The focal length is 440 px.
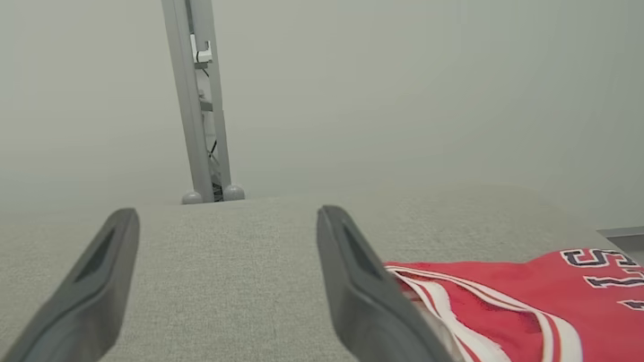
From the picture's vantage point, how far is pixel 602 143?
0.89 m

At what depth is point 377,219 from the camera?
46.6 centimetres

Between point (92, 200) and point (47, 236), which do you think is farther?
point (92, 200)

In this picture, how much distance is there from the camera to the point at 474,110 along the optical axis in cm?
82.2

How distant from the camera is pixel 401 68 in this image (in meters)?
0.76

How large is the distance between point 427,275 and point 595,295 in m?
0.10

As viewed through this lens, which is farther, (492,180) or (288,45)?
(492,180)

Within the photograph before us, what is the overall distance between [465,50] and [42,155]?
730mm

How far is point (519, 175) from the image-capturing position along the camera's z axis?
0.90m

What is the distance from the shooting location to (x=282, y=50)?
28.20 inches

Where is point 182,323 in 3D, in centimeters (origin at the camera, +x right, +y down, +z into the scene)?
(-9.9, 10.4, 31.6)

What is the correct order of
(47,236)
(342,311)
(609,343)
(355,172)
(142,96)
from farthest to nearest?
(355,172) → (142,96) → (47,236) → (609,343) → (342,311)

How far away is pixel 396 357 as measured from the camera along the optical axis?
0.248 feet

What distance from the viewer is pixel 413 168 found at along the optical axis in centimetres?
85.7

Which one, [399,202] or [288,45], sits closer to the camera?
[399,202]

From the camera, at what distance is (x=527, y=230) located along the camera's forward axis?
0.46m

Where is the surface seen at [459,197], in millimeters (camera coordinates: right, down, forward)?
(143, 17, 524)

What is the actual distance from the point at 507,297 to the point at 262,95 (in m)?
0.52

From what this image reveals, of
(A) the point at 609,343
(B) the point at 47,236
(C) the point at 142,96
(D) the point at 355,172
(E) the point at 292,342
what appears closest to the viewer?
(A) the point at 609,343

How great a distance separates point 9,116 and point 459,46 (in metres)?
0.75

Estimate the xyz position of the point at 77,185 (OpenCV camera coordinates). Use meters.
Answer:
(-0.433, 0.012, 0.734)

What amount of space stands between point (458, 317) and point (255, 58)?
53.5 centimetres

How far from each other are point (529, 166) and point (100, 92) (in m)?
0.76
